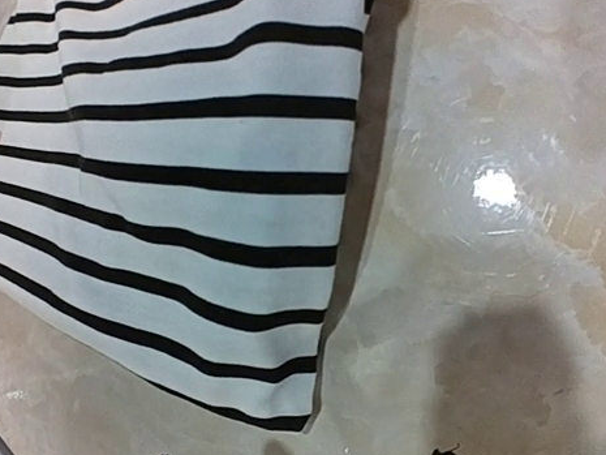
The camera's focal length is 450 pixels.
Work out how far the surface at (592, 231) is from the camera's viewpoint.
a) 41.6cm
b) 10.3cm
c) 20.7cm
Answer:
b
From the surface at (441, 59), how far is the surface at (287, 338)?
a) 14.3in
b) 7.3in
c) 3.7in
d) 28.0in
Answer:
c
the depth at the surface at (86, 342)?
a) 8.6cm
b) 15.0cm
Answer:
b
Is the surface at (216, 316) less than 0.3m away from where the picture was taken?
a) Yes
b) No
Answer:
a
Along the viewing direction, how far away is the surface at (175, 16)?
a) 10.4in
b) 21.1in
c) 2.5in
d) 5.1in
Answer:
d
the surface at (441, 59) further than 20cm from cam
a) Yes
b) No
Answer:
b
